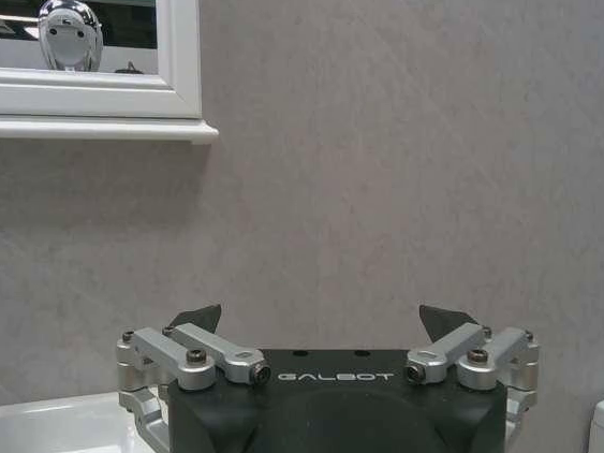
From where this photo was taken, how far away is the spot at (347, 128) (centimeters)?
64.9
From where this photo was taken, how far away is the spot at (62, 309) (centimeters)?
57.6
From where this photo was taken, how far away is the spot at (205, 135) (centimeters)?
49.1
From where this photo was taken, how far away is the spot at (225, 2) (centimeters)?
57.6
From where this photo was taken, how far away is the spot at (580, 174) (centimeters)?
78.3
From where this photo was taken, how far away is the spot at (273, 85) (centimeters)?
60.9
